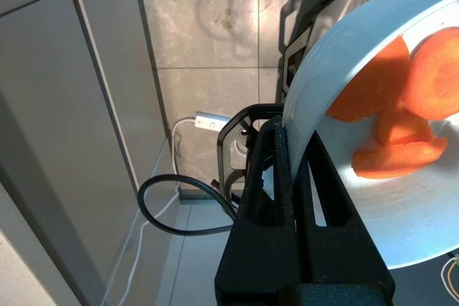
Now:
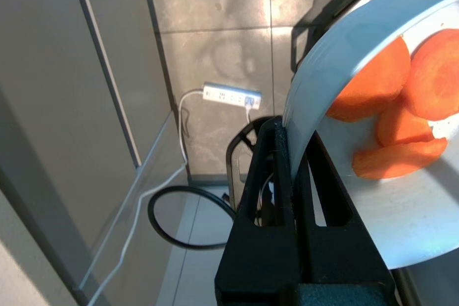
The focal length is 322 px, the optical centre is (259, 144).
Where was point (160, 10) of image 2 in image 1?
[158, 49]
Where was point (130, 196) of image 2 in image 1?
[134, 227]
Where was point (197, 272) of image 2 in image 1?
[188, 284]
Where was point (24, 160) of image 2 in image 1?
[61, 225]
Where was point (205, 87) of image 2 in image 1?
[197, 116]
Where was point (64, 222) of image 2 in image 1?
[87, 265]
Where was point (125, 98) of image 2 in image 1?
[130, 143]
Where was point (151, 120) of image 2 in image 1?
[150, 154]
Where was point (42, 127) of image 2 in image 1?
[72, 193]
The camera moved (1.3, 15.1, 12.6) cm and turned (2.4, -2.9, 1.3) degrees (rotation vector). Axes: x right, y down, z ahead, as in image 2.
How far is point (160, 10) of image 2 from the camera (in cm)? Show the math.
In image 1: (158, 49)
Lens distortion: small
Without the rotation = (158, 49) rotated by (-2.4, 2.9, -1.3) degrees = (175, 67)
Shift in y = 67 - 10 = 57 px
Pixels from centre = 67 - 144 = -77 px
Depth = (focal length * move down - pixels from centre * move ahead) / shift = (322 * 15.1 - (-77) * 12.6) / 57 = (4862.2 - (-970.2)) / 57 = 5832.4 / 57 = 102.3 cm
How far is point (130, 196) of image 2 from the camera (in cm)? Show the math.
In image 1: (134, 227)
Lens distortion: small
Without the rotation = (134, 227) rotated by (-2.4, 2.9, -1.3) degrees = (153, 243)
Shift in y = 243 - 196 = 47 px
Pixels from centre = 243 - 144 = 99 px
Depth = (focal length * move down - pixels from centre * move ahead) / shift = (322 * 15.1 - 99 * 12.6) / 47 = (4862.2 - 1247.4) / 47 = 3614.8 / 47 = 76.9 cm
